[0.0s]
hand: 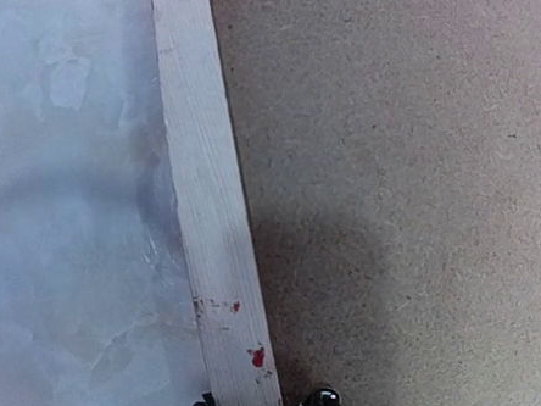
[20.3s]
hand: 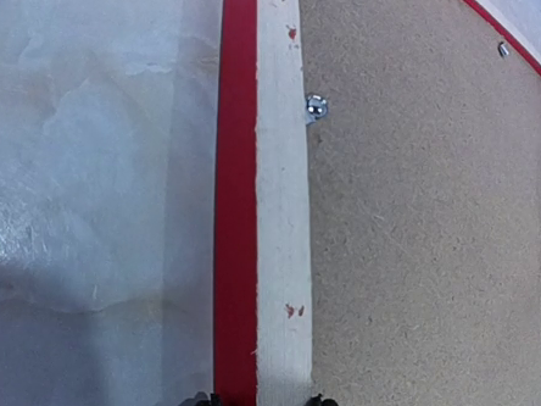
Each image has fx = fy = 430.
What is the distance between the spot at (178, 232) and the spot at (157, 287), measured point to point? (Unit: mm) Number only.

14

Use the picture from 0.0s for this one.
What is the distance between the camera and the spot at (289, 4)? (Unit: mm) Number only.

112

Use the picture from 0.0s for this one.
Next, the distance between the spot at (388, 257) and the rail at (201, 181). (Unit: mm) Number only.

50

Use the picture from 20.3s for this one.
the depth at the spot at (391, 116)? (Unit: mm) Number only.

153

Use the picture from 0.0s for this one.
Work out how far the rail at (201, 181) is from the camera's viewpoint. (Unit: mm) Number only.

106

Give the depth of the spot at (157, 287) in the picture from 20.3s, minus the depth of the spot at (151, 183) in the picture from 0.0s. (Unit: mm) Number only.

-20

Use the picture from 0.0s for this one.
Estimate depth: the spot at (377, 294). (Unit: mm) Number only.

103

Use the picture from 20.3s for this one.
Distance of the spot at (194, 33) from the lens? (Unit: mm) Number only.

117

